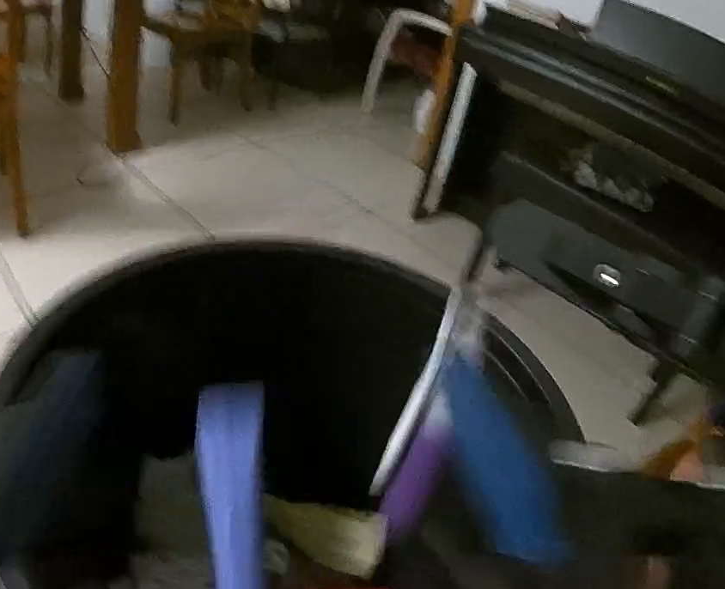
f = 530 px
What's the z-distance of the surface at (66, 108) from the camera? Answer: 2.10 m
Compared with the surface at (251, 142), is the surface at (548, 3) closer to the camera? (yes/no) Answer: yes
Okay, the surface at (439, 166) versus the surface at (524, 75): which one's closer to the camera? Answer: the surface at (524, 75)
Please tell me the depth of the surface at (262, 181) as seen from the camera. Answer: 1.98 m
